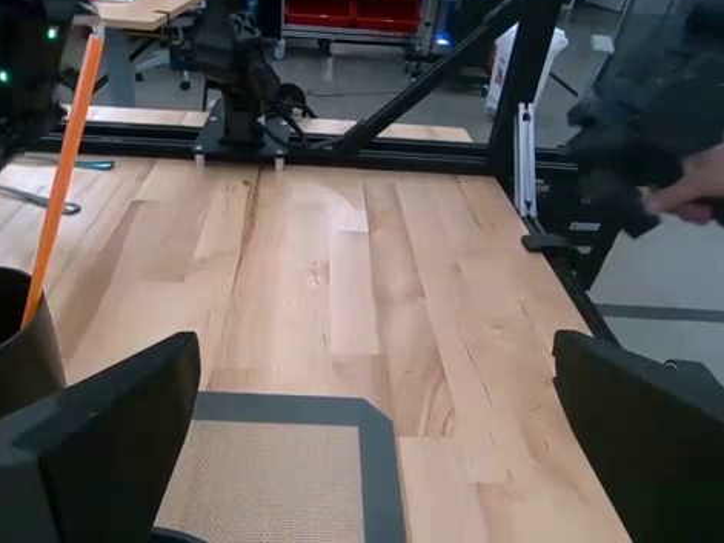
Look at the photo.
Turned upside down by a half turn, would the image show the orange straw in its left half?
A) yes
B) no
B

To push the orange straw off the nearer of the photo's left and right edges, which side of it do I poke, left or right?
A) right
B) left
A

